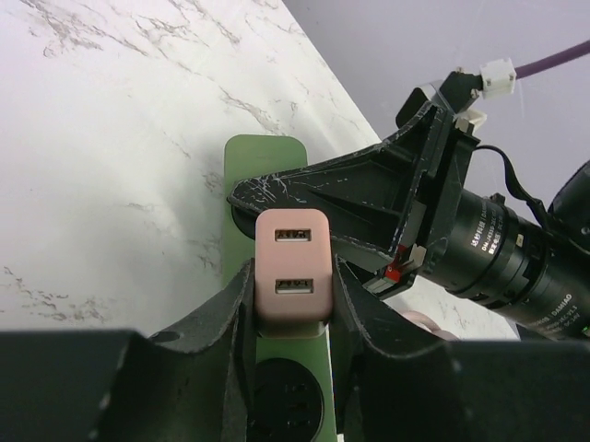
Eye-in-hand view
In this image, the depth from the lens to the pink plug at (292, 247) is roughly 122 mm.
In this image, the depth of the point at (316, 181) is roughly 181 mm.
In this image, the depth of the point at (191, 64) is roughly 250 mm.
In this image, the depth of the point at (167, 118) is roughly 215 mm.
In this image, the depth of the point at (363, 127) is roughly 395 mm.
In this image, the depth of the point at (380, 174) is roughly 189 mm.
